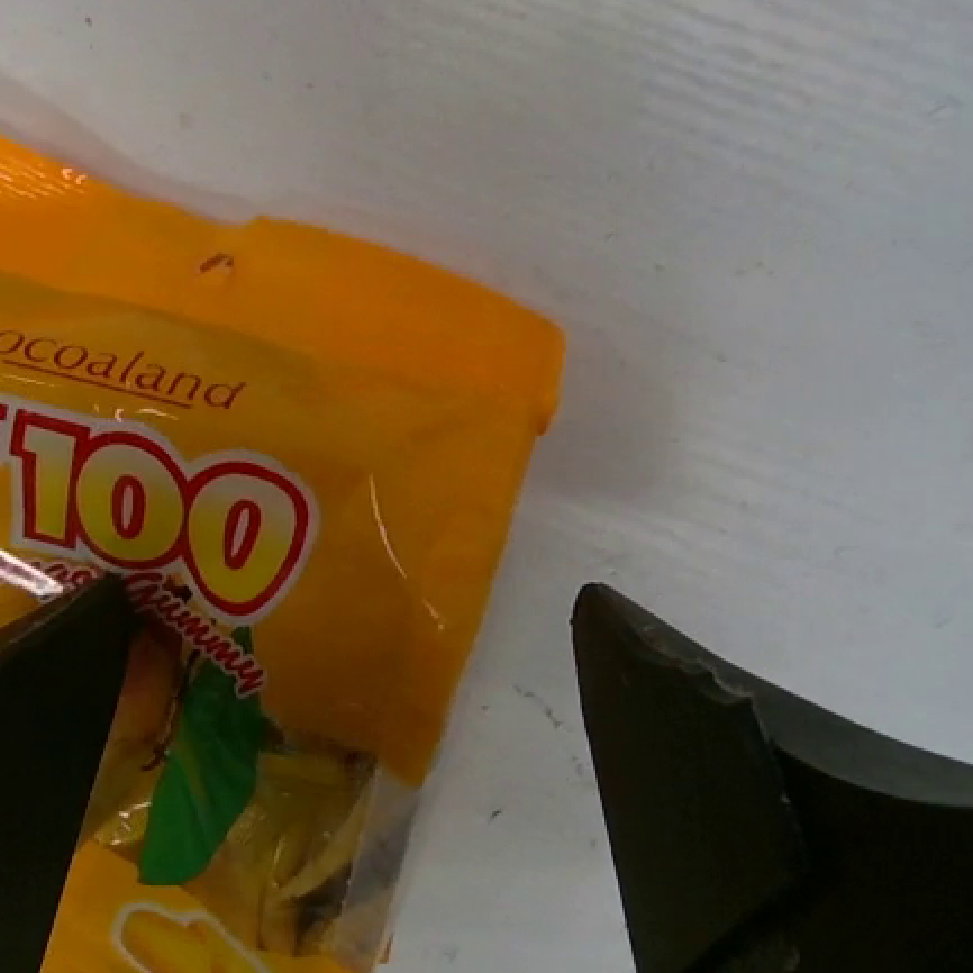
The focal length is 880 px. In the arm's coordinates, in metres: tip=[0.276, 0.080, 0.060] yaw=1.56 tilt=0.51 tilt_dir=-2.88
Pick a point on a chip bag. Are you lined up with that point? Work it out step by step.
Chip bag: at (10, 387)
Where the gripper would land: (349, 601)
Gap right in the picture ≈ -0.047 m
Gap up in the picture ≈ 0.039 m
Picture right, in the arm's axes = (cos(yaw), sin(yaw)) = (cos(1.56), sin(1.56)) = (0.011, 1.000)
Picture up, in the arm's axes = (-sin(yaw), cos(yaw)) = (-1.000, 0.011)
Move = gap right * picture right + gap up * picture up = -0.047 * (0.011, 1.000) + 0.039 * (-1.000, 0.011) = (-0.040, -0.047) m
Target = tip + move = (0.276, 0.080) + (-0.040, -0.047) = (0.236, 0.033) m
Distance to move = sqrt((-0.040)^2 + (-0.047)^2) = 0.062 m
Lined up (within 0.02 m)? 0.062 >= 0.02, so no
